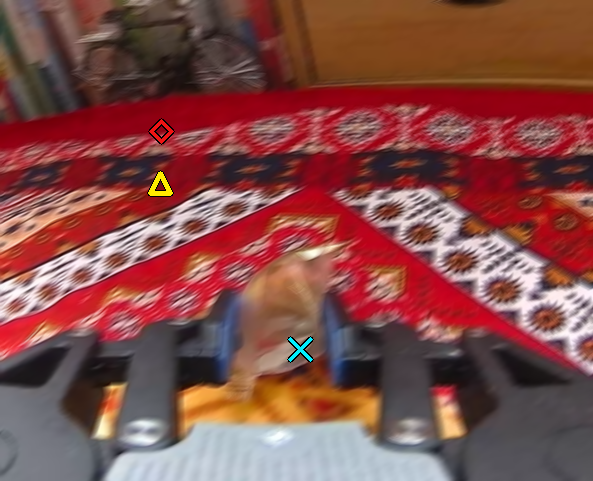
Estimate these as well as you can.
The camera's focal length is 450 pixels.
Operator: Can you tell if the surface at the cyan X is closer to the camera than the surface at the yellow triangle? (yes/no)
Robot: Yes
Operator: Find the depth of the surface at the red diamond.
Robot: Approximately 11.7in
